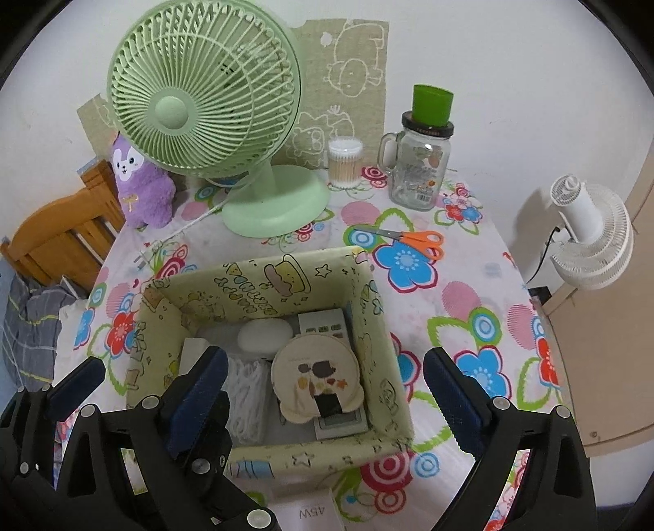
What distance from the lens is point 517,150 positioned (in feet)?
1.273

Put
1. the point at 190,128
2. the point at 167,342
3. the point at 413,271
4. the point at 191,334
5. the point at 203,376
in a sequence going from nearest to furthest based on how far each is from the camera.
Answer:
1. the point at 203,376
2. the point at 190,128
3. the point at 167,342
4. the point at 191,334
5. the point at 413,271

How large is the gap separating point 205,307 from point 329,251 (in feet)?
0.426

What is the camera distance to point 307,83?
309 millimetres

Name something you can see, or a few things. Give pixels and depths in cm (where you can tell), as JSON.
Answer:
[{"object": "round cream pouch", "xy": [319, 375], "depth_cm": 19.5}, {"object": "white oval case", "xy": [266, 333], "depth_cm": 23.3}, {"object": "green desk fan", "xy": [204, 102], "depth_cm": 14.7}, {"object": "green cup", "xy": [432, 105], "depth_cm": 22.9}, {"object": "white fan", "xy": [592, 244]}, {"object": "pale yellow cartoon-print fabric box", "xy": [379, 326], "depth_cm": 15.7}]

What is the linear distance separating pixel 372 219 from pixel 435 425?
27.7cm

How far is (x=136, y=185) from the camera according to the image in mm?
311

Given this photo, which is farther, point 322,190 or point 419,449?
point 322,190

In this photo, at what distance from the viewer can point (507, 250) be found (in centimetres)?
30.9

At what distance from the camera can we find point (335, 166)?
1.209 feet

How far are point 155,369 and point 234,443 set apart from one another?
9.4cm

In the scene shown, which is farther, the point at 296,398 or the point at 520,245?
the point at 520,245

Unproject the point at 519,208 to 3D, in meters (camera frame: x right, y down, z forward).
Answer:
(0.542, -0.201, 0.528)

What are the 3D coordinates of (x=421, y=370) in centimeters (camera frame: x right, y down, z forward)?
(9.6, 9.0, 22.8)

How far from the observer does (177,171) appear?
226mm

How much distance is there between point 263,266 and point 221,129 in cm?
12.7

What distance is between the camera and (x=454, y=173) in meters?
0.421

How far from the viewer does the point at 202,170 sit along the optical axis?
227 millimetres
